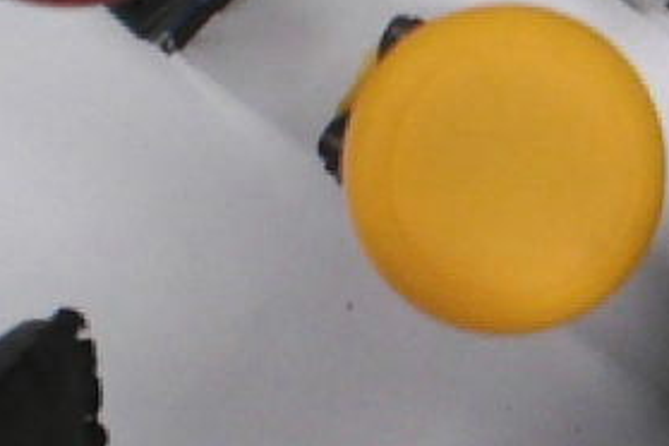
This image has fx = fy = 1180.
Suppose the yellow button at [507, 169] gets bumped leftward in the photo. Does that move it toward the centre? Yes.
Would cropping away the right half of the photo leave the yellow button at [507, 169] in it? No.
